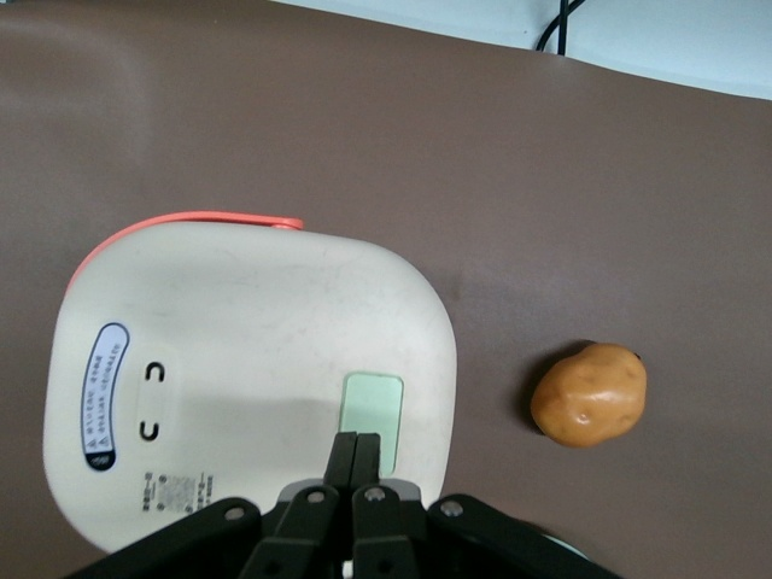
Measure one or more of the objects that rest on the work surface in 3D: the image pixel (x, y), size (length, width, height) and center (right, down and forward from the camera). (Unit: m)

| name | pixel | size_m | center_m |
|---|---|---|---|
| orange-brown potato | [591, 397] | [0.085, 0.062, 0.055] | [0.151, 0.080, 0.356] |

